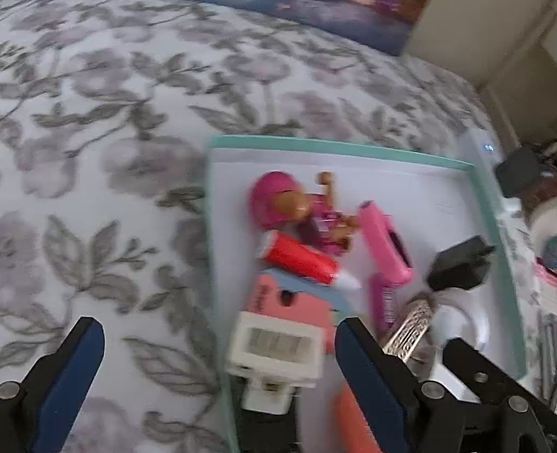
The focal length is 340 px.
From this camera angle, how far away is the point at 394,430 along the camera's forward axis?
7.1 cm

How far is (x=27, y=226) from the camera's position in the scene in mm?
185

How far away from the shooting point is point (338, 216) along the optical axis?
0.25 meters

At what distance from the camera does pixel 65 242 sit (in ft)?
0.63

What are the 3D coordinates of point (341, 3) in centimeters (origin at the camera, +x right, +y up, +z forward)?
(9.5, 28.6, 36.4)

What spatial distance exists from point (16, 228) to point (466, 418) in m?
0.26

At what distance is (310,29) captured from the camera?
38.8 centimetres

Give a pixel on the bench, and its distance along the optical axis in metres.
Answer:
(0, 184), 0.187 metres

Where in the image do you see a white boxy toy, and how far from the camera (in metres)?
[274,343], 0.178 metres

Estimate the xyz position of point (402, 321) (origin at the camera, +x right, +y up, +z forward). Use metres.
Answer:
(0.091, -0.066, 0.225)

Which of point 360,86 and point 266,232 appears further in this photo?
point 360,86

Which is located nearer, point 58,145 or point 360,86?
point 58,145

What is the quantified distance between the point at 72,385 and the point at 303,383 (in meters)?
0.12

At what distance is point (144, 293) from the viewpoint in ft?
0.65

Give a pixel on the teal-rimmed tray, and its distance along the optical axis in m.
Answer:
[329,144], 0.262 m

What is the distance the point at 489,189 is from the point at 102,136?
16.33 inches

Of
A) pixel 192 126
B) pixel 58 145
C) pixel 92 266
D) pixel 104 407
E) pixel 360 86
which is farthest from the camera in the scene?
pixel 360 86

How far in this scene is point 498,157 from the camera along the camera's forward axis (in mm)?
369

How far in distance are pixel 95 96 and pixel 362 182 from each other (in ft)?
0.81

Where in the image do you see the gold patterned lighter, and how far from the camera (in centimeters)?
[411,327], 22.1 centimeters

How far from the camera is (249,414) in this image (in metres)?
0.17
